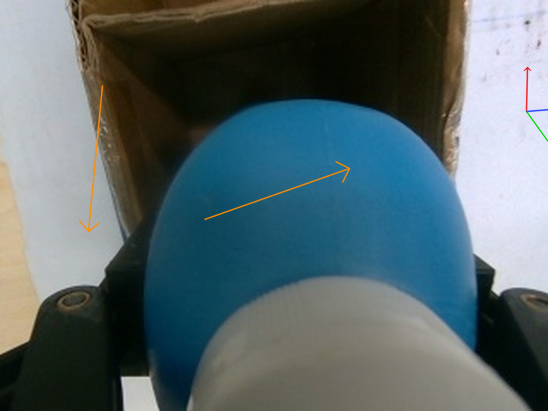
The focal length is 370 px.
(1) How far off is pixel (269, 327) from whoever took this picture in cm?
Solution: roughly 6.0 centimetres
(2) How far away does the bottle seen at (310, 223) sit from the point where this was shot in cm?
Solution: roughly 7.4 centimetres
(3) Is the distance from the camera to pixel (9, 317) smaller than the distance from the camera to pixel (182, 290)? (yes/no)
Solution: no
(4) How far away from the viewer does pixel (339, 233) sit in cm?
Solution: roughly 7.4 centimetres
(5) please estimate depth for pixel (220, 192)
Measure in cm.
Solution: roughly 7.6 centimetres
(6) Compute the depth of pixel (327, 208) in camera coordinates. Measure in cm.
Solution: roughly 7.5 centimetres
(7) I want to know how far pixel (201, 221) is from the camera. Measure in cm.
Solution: roughly 7.6 centimetres
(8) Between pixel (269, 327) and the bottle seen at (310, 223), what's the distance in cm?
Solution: roughly 2.3 centimetres
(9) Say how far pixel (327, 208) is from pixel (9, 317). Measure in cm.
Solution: roughly 35.9 centimetres
